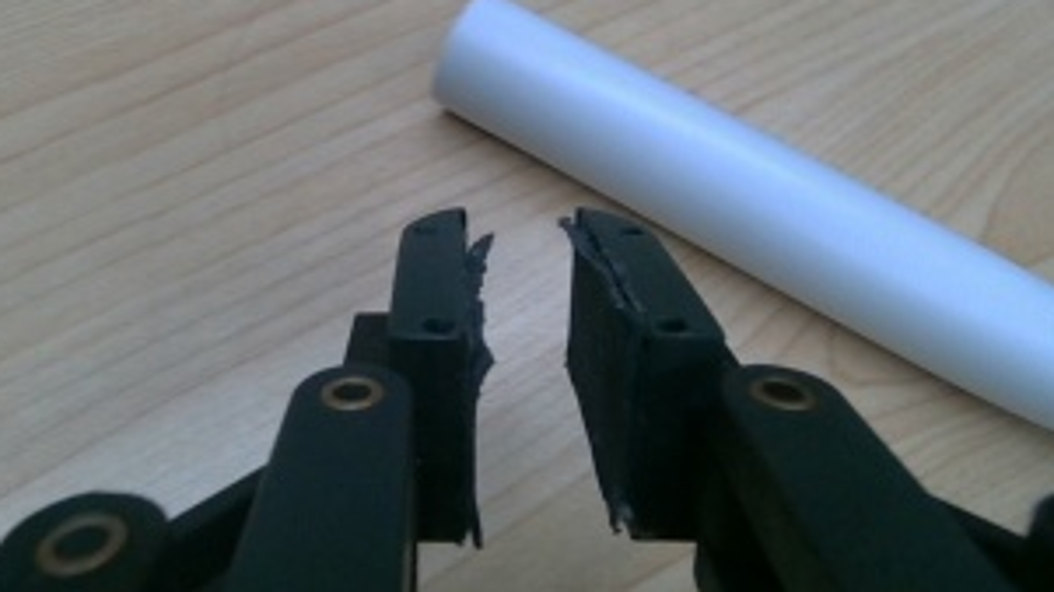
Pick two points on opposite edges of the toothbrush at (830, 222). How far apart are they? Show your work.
True span ≈ 2.5 cm
Opposite edges: (792, 295), (853, 181)
Apparent span = √((853 − 792)² + (295 − 181)²) = 129 px
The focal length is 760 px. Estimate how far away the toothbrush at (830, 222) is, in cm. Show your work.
Distance from the camera = focal length × true span ÷ apparent span = 760 × 2.5 ÷ 129 = 14.7 cm
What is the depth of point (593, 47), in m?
0.154
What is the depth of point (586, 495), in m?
0.133
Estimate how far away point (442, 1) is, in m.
0.183
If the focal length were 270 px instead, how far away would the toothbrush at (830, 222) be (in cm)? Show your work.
Distance from the camera = focal length × true span ÷ apparent span = 270 × 2.5 ÷ 129 = 5.2 cm
